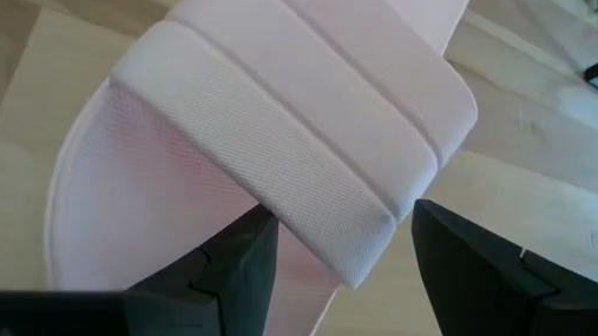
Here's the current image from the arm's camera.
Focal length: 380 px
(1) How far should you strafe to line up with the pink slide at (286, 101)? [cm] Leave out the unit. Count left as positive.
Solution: 1.4
